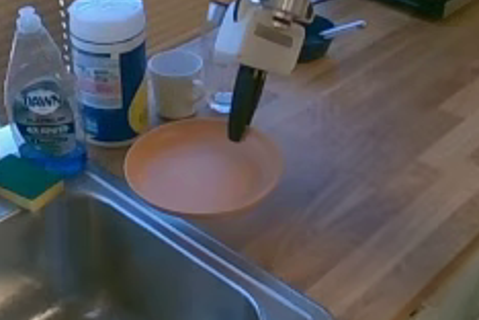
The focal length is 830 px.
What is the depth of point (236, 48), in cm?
100.5
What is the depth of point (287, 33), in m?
1.127
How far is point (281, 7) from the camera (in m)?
1.053
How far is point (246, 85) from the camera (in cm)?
108.3
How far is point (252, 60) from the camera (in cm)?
104.8
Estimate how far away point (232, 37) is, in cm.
100.8
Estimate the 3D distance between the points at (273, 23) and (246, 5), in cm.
7.3
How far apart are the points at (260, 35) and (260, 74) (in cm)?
6.8
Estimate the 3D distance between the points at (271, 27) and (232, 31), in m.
0.087
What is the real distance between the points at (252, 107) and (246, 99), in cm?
2.3
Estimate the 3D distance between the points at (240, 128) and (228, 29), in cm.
15.0
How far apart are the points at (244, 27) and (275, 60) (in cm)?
11.9
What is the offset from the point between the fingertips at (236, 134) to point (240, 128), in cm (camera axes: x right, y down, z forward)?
0.5, -0.9, -1.2
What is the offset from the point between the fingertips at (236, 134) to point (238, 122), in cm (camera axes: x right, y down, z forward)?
0.2, -1.7, -1.2
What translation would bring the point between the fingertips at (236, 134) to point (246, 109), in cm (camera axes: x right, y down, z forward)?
1.2, -3.3, -1.9
